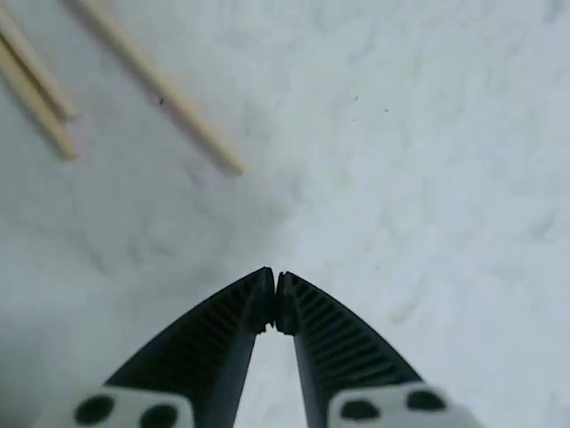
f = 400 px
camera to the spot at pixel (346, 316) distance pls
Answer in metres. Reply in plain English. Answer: The range from the camera to the spot at pixel (346, 316) is 0.106 m.
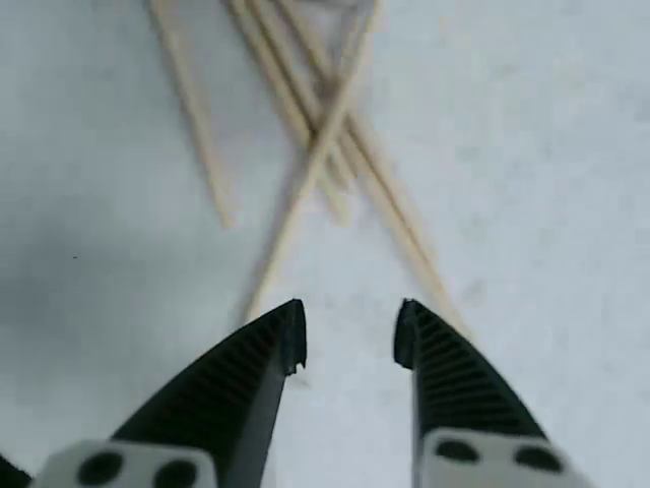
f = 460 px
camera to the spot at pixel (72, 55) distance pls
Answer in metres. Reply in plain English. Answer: The range from the camera to the spot at pixel (72, 55) is 0.170 m.
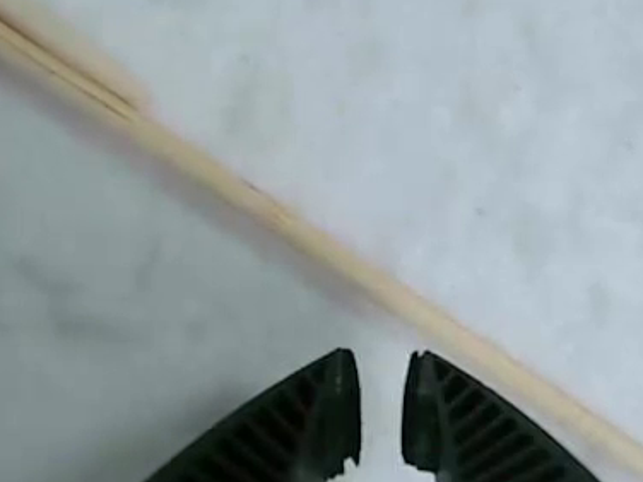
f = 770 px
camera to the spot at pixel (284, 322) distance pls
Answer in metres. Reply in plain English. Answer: The range from the camera to the spot at pixel (284, 322) is 0.155 m.
